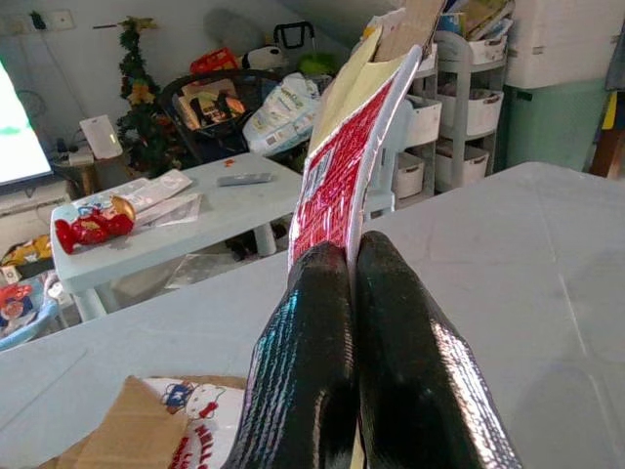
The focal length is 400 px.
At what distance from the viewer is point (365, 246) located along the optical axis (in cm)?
9.2

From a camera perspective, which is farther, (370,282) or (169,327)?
(169,327)

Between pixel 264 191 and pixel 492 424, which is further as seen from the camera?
pixel 264 191

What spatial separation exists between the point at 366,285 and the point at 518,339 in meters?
0.234

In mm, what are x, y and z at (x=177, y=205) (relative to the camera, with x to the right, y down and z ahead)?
(-370, -61, 1136)

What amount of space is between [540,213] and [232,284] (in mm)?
318

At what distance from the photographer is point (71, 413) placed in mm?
238

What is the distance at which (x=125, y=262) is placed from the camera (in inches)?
36.36

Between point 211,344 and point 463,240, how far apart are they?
244mm

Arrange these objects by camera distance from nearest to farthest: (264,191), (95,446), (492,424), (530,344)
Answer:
(492,424), (95,446), (530,344), (264,191)

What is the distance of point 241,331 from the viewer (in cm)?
28.7

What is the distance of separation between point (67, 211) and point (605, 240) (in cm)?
129.7

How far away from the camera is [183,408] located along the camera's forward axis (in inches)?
8.86

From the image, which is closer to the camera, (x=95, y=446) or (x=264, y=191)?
(x=95, y=446)

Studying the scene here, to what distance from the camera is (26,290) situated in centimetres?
132.4

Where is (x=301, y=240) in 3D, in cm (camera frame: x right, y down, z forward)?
(-0.2, 0.5, 14.7)

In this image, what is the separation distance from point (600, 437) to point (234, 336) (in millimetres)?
218

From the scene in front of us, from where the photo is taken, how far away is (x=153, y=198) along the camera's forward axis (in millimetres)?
1172

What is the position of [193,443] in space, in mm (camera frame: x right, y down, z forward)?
(-58, 110, 203)

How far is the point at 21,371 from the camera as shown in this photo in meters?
0.272

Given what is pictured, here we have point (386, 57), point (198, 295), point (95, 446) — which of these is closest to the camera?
point (386, 57)

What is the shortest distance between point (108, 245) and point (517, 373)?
964mm

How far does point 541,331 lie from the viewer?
0.266 metres
